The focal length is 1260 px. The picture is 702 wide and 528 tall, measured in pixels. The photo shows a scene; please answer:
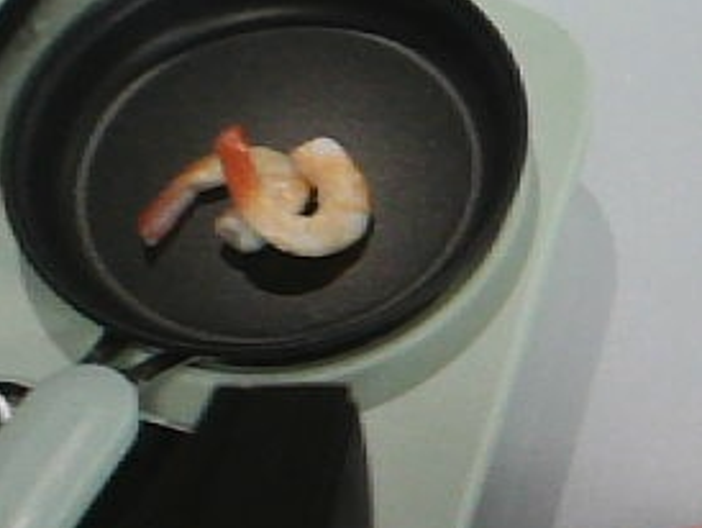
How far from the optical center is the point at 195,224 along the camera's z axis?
415 mm

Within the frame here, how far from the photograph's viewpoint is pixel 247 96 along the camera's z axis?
0.443 meters

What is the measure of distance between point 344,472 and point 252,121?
34.4 cm

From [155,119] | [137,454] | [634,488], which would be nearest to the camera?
[137,454]

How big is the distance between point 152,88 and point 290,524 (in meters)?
0.369

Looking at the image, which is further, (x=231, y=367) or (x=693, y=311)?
(x=693, y=311)

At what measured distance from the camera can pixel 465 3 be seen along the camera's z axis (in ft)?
1.400

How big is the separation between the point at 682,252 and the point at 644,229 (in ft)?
0.055

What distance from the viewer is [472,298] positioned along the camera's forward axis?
387 millimetres

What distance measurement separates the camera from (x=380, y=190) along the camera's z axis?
41.7 centimetres

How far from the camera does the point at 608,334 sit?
0.444 metres

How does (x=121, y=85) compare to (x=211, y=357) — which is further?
(x=121, y=85)

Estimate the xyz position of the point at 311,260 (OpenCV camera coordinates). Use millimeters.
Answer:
(-12, -1, 403)

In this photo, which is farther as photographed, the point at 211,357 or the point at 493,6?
the point at 493,6

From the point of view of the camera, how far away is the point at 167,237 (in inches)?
16.26

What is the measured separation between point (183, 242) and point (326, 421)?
0.310 m

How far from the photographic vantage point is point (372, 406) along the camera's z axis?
0.373 m

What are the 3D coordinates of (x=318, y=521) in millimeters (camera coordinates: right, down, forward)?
(-2, 18, 93)

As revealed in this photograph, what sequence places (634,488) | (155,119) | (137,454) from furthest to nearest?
(155,119) → (634,488) → (137,454)

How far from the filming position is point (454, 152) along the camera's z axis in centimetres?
42.0

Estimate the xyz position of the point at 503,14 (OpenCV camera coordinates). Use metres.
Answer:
(0.055, -0.090, 0.450)

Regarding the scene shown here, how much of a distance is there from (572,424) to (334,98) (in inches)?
5.44

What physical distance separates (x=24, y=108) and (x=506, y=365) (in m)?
0.175
